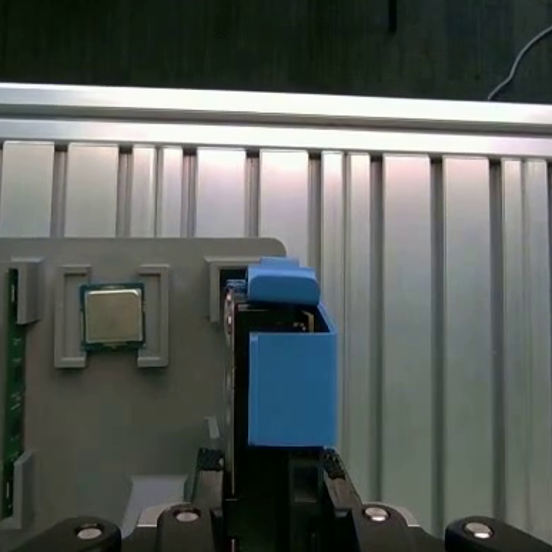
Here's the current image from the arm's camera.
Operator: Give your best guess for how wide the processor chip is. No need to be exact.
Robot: 3 cm
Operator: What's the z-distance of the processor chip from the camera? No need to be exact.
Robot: 32 cm
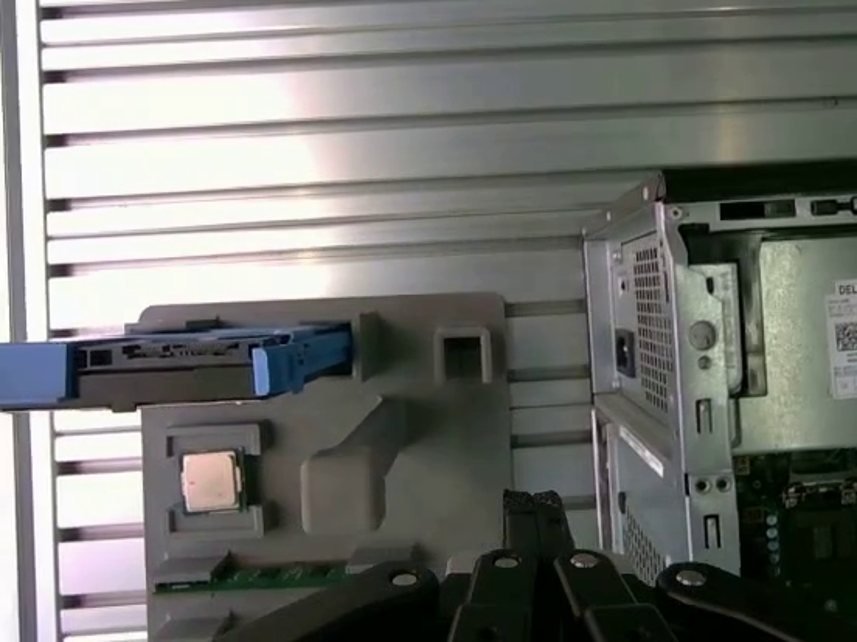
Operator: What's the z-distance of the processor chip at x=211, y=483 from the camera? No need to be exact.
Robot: 35 cm
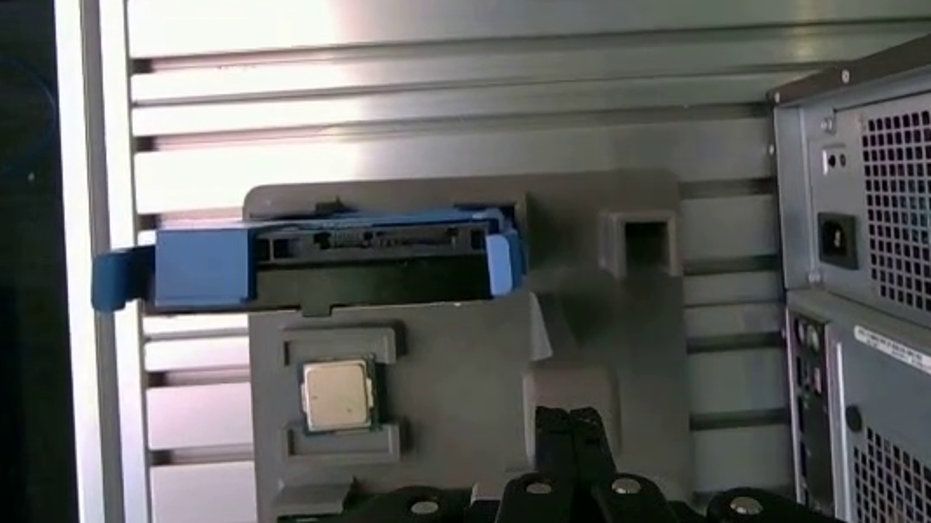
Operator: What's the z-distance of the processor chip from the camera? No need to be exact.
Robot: 33 cm
